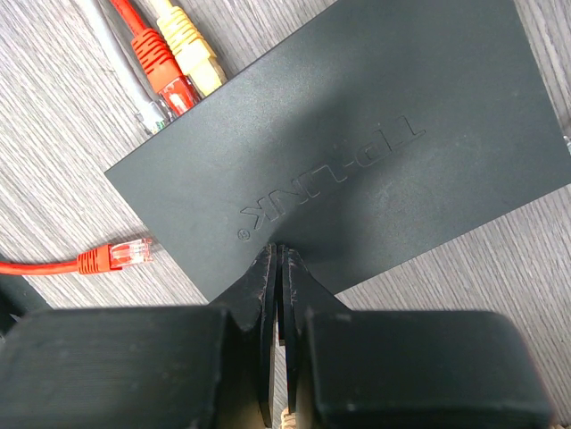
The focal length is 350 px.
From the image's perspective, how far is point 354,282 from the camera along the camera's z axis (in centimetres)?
15.7

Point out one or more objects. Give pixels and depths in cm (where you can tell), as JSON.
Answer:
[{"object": "yellow plug", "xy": [192, 54], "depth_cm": 13.5}, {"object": "loose red plug", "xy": [116, 256], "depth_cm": 17.5}, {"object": "clear grey-cabled plug", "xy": [147, 107]}]

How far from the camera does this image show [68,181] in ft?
0.58

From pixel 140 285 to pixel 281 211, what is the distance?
10.3 cm

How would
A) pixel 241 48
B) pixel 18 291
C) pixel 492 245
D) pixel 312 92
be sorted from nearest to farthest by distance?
1. pixel 312 92
2. pixel 241 48
3. pixel 492 245
4. pixel 18 291

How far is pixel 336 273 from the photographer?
0.511ft

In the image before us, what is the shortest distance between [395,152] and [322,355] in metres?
0.11

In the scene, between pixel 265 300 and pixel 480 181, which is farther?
pixel 480 181

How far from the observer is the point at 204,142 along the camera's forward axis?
138 millimetres

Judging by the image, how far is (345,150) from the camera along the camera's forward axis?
135 mm

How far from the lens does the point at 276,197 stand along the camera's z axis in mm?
145

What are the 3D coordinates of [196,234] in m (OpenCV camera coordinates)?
(-0.040, 0.009, 0.154)

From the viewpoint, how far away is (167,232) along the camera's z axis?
15.5 cm

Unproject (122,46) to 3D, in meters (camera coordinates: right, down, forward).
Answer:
(-0.072, -0.074, 0.152)

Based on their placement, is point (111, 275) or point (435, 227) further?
point (111, 275)

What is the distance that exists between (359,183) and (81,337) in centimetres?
11.9

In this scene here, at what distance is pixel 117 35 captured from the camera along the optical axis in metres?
0.15
